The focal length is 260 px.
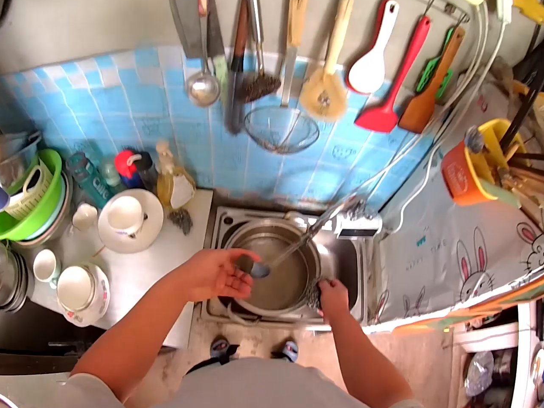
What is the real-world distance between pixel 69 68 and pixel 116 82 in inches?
5.01

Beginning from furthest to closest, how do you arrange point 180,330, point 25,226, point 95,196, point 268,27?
point 180,330 → point 95,196 → point 25,226 → point 268,27

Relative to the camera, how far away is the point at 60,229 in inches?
24.94

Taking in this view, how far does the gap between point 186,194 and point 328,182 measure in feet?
1.432

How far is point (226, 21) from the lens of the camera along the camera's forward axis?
378mm

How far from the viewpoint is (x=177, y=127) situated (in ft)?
2.033

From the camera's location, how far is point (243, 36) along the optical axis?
1.260 feet

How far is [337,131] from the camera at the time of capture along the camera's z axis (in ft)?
2.047

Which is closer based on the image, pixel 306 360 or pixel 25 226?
pixel 25 226

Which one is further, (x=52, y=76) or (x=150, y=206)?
(x=150, y=206)

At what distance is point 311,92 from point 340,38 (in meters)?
0.121

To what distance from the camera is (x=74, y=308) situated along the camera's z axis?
1.738ft

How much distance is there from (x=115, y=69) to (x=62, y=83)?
17.0 centimetres

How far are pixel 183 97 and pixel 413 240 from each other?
2.312 ft

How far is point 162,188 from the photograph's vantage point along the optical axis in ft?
2.344

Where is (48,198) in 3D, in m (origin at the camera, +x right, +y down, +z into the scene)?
(-0.610, -0.017, 0.529)

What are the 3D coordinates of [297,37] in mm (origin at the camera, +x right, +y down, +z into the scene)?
(52, -278, 376)

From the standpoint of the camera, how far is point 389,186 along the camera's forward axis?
2.537ft

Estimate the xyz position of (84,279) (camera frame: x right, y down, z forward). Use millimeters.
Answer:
(-498, 206, 552)

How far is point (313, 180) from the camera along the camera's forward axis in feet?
2.593

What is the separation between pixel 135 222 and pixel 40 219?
0.975 ft

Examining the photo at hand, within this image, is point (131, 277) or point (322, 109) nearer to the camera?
point (322, 109)

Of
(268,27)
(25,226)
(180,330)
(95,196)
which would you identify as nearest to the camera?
(268,27)
